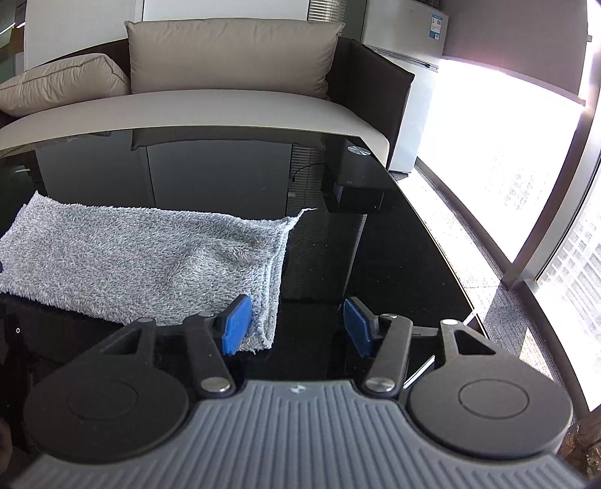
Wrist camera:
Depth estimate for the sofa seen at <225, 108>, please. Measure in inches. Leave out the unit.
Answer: 28
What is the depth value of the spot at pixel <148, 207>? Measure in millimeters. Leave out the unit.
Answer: 244
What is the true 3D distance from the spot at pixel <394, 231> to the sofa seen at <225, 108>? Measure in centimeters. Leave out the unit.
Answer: 65
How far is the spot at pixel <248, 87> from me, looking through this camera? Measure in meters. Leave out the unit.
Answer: 1.03
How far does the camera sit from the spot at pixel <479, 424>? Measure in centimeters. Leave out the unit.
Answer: 4
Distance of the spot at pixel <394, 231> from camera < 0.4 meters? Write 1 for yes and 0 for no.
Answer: 1
